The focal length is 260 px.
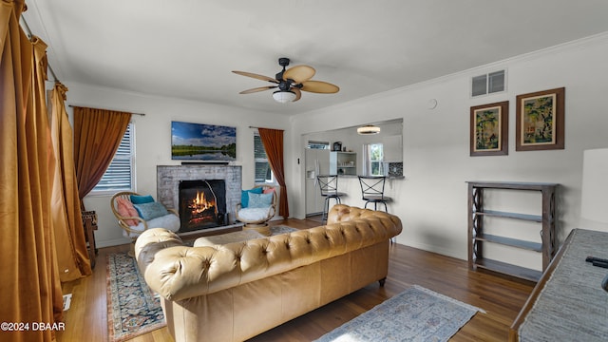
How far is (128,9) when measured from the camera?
212 cm

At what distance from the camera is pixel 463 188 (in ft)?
12.0

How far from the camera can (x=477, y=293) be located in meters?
2.69

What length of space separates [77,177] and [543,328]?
5324 mm

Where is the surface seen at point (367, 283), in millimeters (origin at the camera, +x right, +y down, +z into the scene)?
(634, 1130, 2584)

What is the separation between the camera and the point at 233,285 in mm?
1650

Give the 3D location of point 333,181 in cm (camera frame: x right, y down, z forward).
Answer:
(68, 25, 584)

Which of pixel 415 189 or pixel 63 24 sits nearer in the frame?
pixel 63 24

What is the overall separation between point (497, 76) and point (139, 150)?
5659 millimetres

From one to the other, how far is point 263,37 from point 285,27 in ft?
1.02

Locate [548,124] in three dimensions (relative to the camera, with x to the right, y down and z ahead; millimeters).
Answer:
(2804, -528, 2951)

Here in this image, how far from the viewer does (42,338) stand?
5.15 feet

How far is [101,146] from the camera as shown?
4.21 meters

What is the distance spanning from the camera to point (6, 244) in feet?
4.50

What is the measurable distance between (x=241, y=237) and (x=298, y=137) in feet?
11.2

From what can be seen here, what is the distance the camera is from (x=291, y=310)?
2018 millimetres

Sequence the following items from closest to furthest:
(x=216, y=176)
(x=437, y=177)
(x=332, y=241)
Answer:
(x=332, y=241), (x=437, y=177), (x=216, y=176)

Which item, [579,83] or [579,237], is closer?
[579,237]

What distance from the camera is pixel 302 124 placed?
6.38 metres

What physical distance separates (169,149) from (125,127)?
30.5 inches

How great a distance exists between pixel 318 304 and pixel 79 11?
3199 mm

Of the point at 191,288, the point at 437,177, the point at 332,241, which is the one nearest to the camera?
the point at 191,288

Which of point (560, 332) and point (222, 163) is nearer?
point (560, 332)
